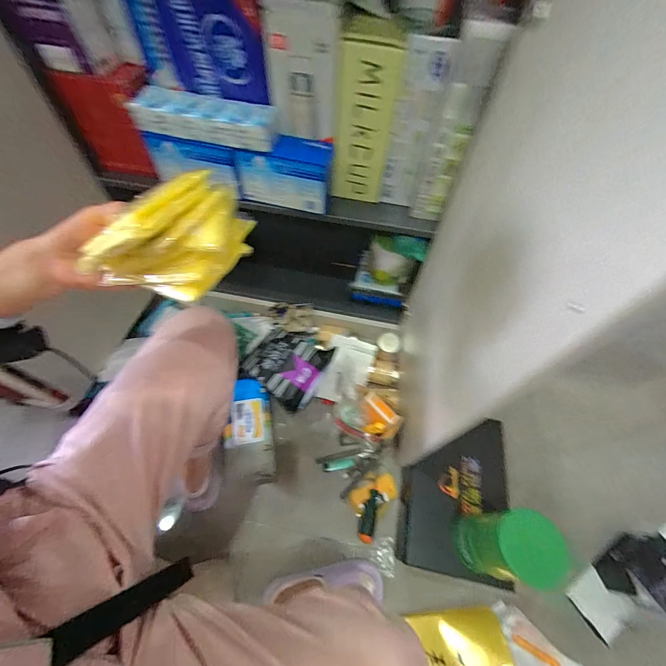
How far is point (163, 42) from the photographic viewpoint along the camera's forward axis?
0.521m

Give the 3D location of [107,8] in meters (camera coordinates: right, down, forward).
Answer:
(-0.356, -0.512, 0.495)

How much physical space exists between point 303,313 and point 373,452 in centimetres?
44.1

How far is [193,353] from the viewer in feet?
1.558

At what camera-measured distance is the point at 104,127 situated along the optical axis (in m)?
0.617

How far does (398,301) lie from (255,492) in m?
0.626

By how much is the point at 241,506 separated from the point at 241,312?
53.8 cm

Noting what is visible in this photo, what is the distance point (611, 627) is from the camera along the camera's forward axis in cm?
66.8

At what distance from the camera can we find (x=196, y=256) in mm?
267

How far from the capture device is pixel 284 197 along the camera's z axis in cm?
65.3

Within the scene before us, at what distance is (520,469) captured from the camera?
898mm

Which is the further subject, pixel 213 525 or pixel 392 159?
pixel 213 525

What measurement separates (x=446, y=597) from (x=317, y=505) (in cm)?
34.0

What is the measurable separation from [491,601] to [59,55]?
51.33 inches

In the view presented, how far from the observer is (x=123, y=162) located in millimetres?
670

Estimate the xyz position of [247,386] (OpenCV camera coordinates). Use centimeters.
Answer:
(-22.8, 14.2, 83.5)

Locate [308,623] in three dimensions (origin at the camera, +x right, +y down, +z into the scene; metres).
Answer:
(-0.025, 0.298, 0.321)

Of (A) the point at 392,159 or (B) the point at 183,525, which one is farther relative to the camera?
(B) the point at 183,525

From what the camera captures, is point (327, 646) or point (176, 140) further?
point (176, 140)

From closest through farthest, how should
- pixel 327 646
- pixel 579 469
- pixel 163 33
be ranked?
pixel 327 646
pixel 163 33
pixel 579 469

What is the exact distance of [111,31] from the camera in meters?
0.526

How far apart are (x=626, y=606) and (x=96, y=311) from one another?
1356 millimetres

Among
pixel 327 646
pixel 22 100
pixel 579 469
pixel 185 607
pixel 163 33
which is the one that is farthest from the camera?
pixel 579 469
